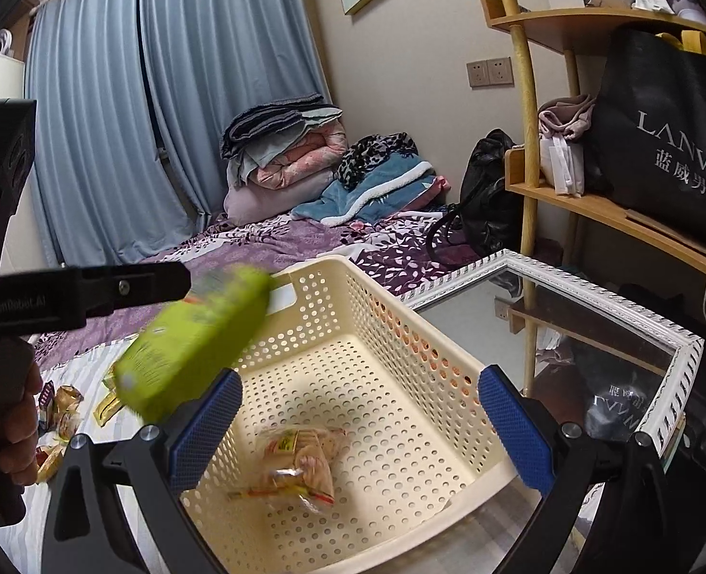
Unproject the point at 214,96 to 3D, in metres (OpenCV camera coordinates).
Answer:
(-0.777, -1.051, 1.253)

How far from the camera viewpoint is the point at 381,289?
9.66 inches

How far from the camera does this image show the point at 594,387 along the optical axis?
214mm

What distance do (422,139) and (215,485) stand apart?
3.925ft

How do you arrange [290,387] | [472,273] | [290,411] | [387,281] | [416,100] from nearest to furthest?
[290,411]
[290,387]
[472,273]
[387,281]
[416,100]

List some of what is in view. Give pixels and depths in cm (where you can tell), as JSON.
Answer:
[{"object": "green box", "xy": [194, 343]}, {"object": "wrapped snack", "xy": [299, 462], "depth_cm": 18.2}, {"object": "basket", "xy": [410, 352], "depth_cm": 21.6}]

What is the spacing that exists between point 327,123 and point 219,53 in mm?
840

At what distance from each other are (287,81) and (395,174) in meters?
0.994

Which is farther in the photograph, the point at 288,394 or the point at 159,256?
the point at 159,256

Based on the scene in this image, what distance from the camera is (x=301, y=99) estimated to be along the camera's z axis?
1087mm

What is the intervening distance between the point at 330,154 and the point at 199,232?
2.586 feet

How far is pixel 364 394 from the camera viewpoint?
27.9 cm

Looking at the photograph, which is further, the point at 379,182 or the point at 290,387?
the point at 379,182

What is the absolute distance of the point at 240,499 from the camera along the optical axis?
0.169 metres

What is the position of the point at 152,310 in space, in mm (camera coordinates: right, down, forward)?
(-631, 75, 769)

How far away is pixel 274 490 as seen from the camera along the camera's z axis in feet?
0.564

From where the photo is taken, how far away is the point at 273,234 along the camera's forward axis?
1.133 meters

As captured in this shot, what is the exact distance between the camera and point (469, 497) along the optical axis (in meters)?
0.089
